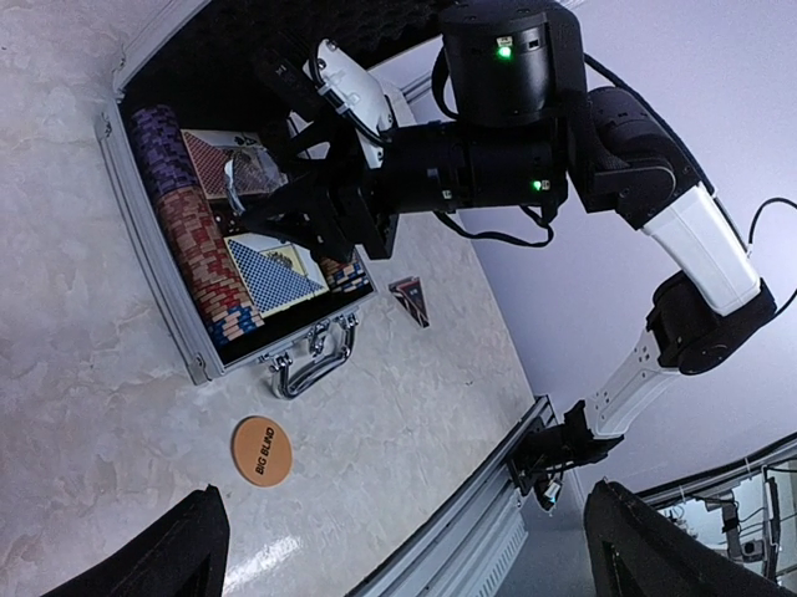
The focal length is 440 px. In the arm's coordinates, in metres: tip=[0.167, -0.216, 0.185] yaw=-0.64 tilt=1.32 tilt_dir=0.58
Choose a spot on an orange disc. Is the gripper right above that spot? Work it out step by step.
Orange disc: pixel (262, 444)
Where the gripper would land: (129, 531)
Gap right in the image ~ 0.079 m
Gap up in the image ~ 0.081 m
Image right, in the arm's axes = (cos(yaw), sin(yaw)) = (cos(-0.64), sin(-0.64)) = (0.802, -0.597)
Image up, in the arm's axes = (-sin(yaw), cos(yaw)) = (0.597, 0.802)
Move = gap right * image right + gap up * image up = 0.079 * (0.802, -0.597) + 0.081 * (0.597, 0.802) = (0.112, 0.018) m
Goal = tip + move = (0.167, -0.216) + (0.112, 0.018) = (0.279, -0.198) m
Length of the move = sqrt(0.112**2 + 0.018**2) = 0.113 m
Lined up (within 0.02 m)? 0.113 >= 0.02, so no
